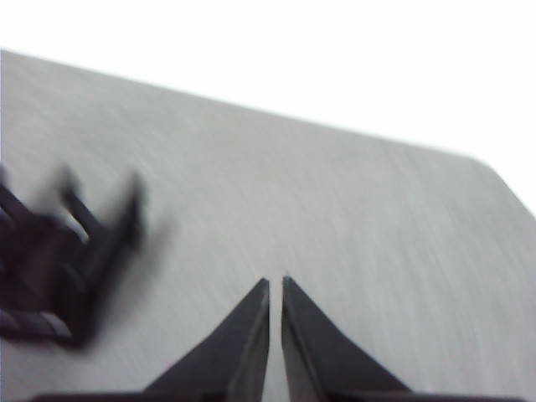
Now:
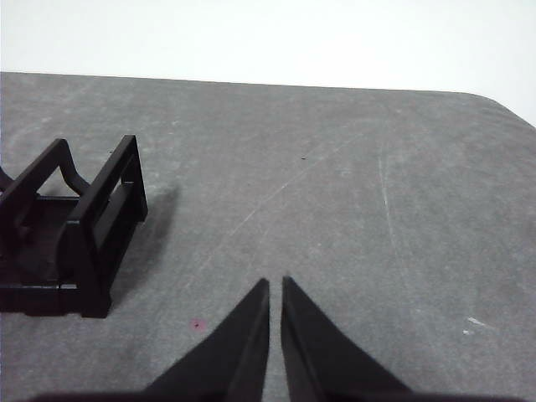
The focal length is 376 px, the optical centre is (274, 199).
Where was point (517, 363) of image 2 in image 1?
out of view
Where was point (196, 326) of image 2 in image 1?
hidden
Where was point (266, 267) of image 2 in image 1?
hidden
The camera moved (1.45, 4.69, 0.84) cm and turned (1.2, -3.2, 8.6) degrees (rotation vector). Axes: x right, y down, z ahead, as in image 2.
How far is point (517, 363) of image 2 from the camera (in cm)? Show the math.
Match in image 1: out of view, so can't triangulate
Estimated depth ≈ 24.0 cm
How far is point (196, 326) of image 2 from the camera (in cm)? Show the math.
Match in image 1: hidden, so can't triangulate
Estimated depth ≈ 24.9 cm
